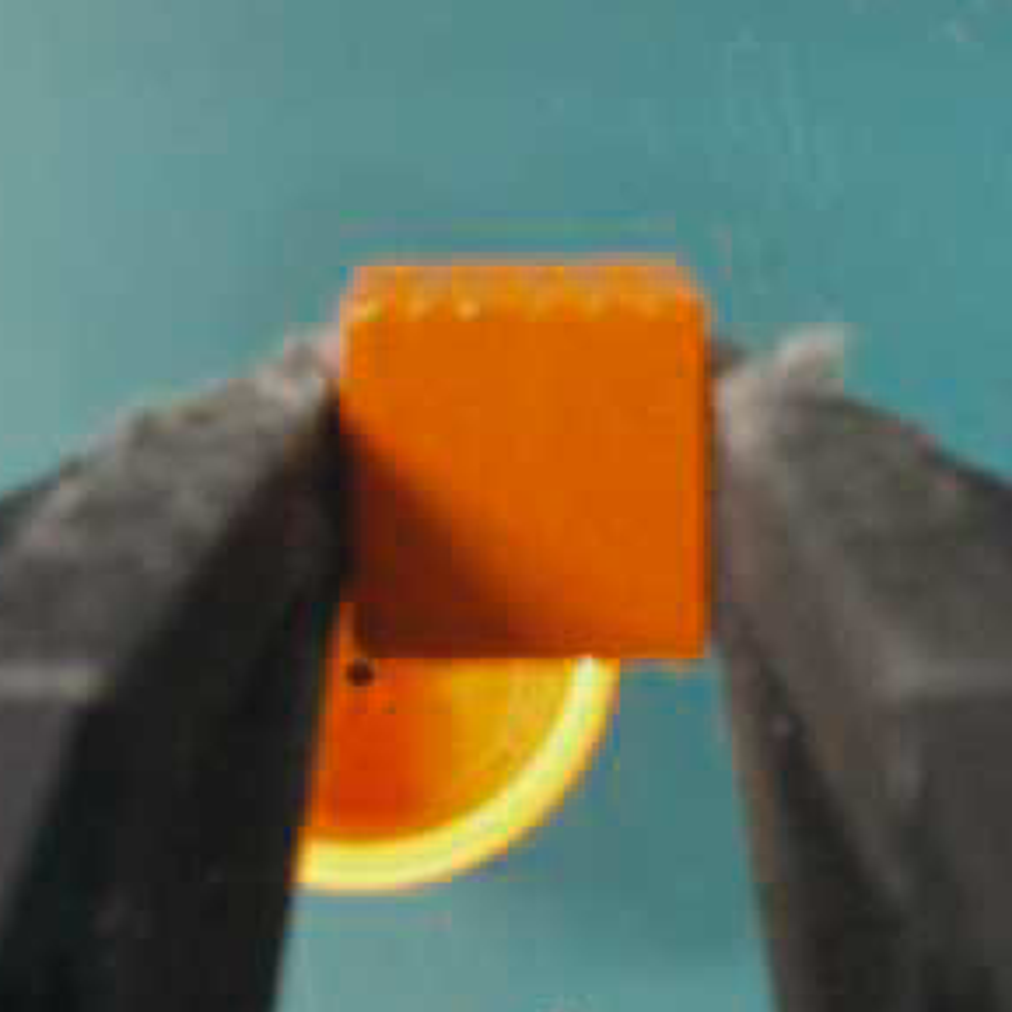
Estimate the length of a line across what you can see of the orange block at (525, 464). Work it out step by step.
Real span ≈ 2.4 cm
Opposite edges: (525, 264), (525, 656)
Span in the image = 656 − 264 = 392 px
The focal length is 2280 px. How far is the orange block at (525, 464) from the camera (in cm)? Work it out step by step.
Depth = focal length × real span / span in the image = 2280 × 2.4 / 392 = 14.0 cm
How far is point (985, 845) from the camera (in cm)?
7.7
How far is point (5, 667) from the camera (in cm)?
8.6
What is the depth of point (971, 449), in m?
0.326
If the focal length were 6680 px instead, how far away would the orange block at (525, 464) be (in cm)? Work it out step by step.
Depth = focal length × real span / span in the image = 6680 × 2.4 / 392 = 40.9 cm
